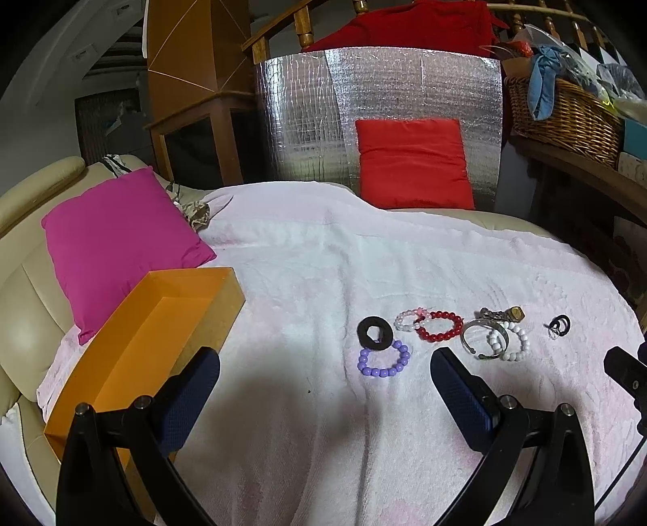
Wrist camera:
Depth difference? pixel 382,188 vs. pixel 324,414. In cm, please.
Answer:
~53.1 centimeters.
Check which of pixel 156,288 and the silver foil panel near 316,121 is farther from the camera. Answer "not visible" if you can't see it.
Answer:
The silver foil panel near 316,121.
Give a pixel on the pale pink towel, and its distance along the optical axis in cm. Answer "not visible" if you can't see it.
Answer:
324,259, 46.5 centimeters
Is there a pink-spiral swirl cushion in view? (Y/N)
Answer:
N.
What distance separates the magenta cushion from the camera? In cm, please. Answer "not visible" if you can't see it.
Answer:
~39.4 centimeters.
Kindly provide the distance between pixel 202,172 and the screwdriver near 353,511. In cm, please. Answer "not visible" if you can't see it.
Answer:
not visible
